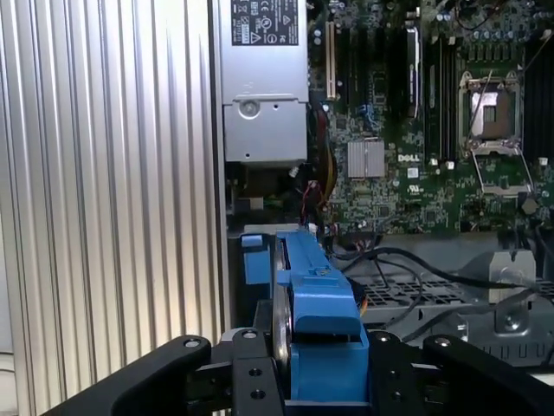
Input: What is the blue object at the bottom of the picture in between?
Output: Your black gripper fingers
Input: Is pixel 174,28 located more distant from the camera compared to the disk at 315,304? True or false?
Output: true
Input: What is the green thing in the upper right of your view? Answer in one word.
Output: Motherboard
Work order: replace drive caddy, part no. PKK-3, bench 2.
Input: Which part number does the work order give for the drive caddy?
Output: The work order gives part number PKK-3 for the drive caddy.
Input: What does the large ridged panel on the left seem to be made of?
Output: Silvery metal
